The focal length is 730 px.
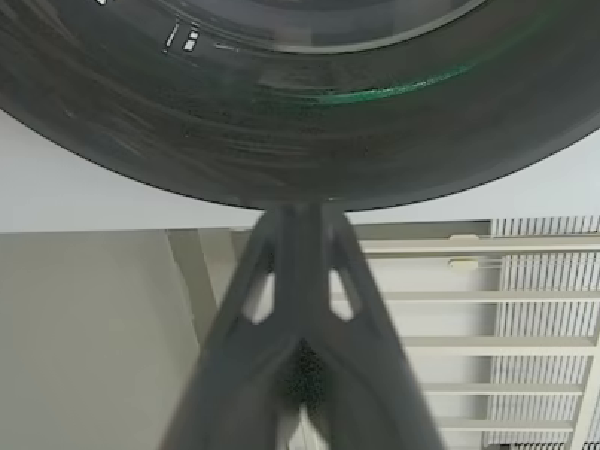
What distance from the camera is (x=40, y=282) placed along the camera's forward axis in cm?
105.0

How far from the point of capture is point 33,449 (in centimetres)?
104.2

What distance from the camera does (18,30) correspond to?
1.227 ft

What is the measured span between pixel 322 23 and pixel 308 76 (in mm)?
35

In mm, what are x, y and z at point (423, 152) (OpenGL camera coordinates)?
(71, 41, -415)

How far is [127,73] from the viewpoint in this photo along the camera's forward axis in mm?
399

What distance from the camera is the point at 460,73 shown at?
0.39 m

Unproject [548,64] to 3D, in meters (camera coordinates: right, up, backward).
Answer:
(0.132, 0.084, -0.379)

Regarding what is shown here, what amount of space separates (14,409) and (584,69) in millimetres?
856

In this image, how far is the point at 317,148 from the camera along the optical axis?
42.4 cm

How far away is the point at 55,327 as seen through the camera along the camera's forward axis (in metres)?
1.10

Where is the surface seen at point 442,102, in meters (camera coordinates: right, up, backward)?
(0.080, 0.068, -0.400)

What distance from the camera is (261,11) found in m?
0.41

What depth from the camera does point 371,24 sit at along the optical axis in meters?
0.40
